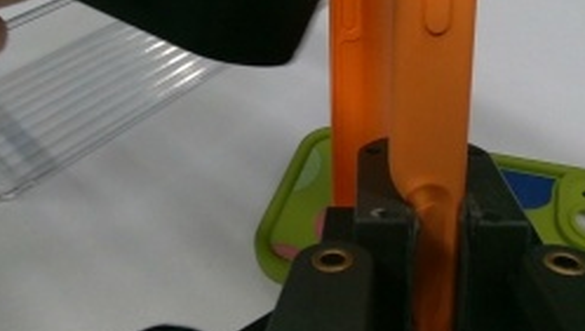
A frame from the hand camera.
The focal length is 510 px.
### In three-dimensional space, how far apart are point (205, 3) and point (487, 198)?
A: 14.6 inches B: 1.9 inches C: 3.8 inches D: 7.5 inches
B

### So how far away from us is point (367, 83) in this picture?
A: 4.6 inches B: 2.8 inches
A

### What depth does the camera see point (362, 149) at?
A: 7.4 inches B: 3.8 inches
B

### When you look at this photo, can you tell me which of the two, point (5, 62) or point (487, 198), is positioned farther away from the camera that took it?
A: point (5, 62) B: point (487, 198)
A

